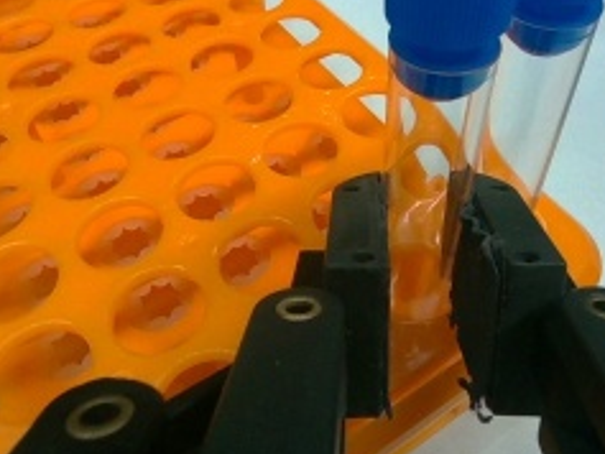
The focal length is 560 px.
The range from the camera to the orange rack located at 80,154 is 143 mm.
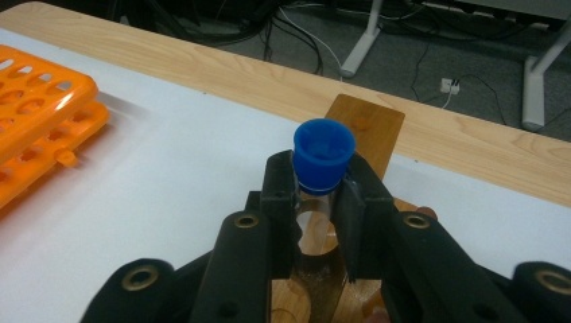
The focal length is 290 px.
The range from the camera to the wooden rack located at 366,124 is 138 mm.
